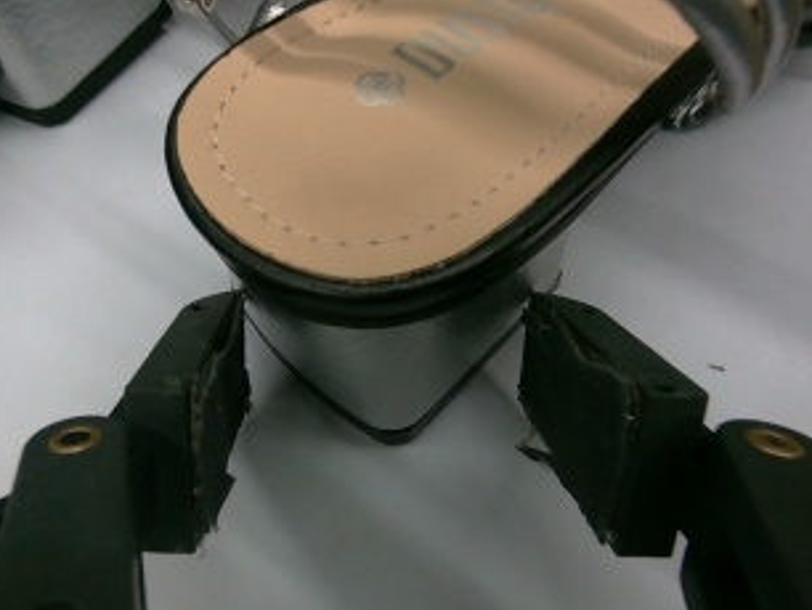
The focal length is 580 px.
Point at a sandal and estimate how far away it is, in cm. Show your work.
Pixel: (399, 139)
Opposite edges: (181, 199), (777, 70)
Size in the image = √((777 − 181)² + (199 − 70)²) = 610 px
Actual size ≈ 8.7 cm
Distance from the camera = focal length × actual size / size in the image = 580 × 8.7 / 610 = 8.3 cm
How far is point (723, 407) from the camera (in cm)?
10.9
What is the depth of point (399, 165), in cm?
8.0
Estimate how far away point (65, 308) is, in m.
0.123
